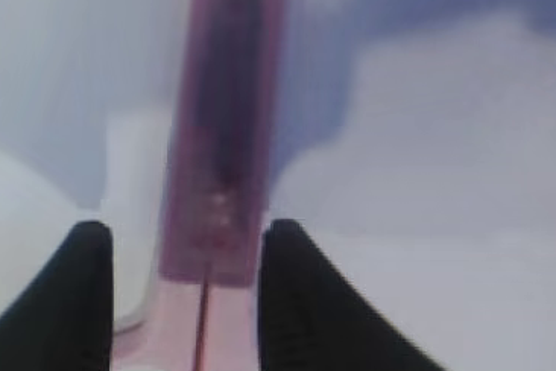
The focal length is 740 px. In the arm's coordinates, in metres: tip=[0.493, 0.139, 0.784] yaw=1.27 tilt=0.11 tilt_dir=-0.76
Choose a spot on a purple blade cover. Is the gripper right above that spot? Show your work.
Purple blade cover: at (225, 72)
Going straight down, the gripper lands at: (190, 207)
Error right in the image ≈ 0.005 m
Error up in the image ≈ 0.027 m
Image right, in the arm's axes = (cos(yaw), sin(yaw)) = (cos(1.27), sin(1.27)) = (0.296, 0.955)
Image up, in the arm's axes = (-sin(yaw), cos(yaw)) = (-0.955, 0.296)
Move = error right * image right + error up * image up = 0.005 * (0.296, 0.955) + 0.027 * (-0.955, 0.296) = (-0.024, 0.013) m
Target = tip + move = (0.493, 0.139) + (-0.024, 0.013) = (0.469, 0.152) m
Distance to move = sqrt((-0.024)^2 + 0.013^2) = 0.027 m
Lined up (within 0.02 m)? 0.027 >= 0.02, so no
